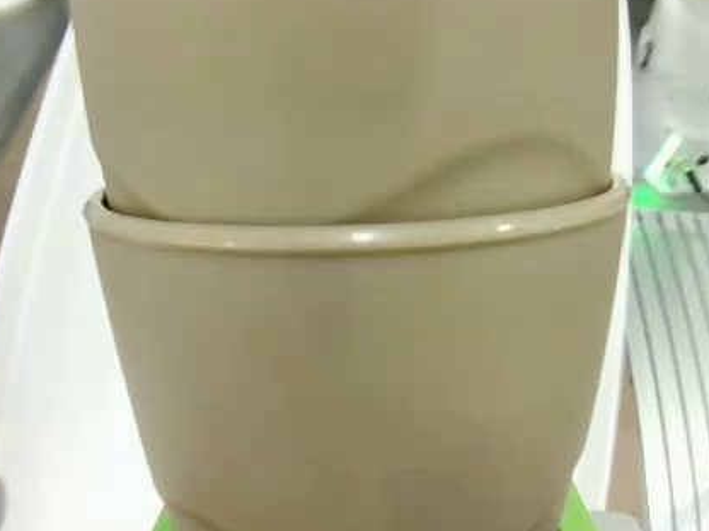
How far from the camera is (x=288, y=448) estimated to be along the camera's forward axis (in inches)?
2.64

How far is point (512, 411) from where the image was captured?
2.69 inches

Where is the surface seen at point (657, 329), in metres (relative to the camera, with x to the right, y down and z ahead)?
(0.346, 0.070, 0.646)

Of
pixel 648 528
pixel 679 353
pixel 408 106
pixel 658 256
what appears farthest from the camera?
pixel 658 256

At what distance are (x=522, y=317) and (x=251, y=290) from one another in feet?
0.09

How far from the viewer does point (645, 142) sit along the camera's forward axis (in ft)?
2.40

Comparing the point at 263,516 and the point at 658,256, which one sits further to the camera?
the point at 658,256

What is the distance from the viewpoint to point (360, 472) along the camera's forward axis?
2.66 inches

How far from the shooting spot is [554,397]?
7.2cm

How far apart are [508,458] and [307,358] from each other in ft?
0.10

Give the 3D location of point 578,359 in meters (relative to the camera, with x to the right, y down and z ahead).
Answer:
(0.028, 0.011, 0.073)

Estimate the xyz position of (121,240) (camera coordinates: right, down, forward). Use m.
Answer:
(-0.025, -0.003, 0.064)

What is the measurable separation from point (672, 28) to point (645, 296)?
1.039 ft

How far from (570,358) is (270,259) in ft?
0.13

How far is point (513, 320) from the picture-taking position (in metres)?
0.06

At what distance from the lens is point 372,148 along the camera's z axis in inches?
2.23

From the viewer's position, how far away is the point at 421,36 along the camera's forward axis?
53 mm

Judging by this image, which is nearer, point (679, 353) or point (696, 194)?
point (679, 353)

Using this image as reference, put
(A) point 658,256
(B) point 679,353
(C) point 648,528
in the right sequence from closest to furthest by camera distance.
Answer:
(C) point 648,528 → (B) point 679,353 → (A) point 658,256

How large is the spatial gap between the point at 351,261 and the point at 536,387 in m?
0.03

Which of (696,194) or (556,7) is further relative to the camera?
(696,194)

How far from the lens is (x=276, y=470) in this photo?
6.9cm

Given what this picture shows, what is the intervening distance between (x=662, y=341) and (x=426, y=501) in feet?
2.18
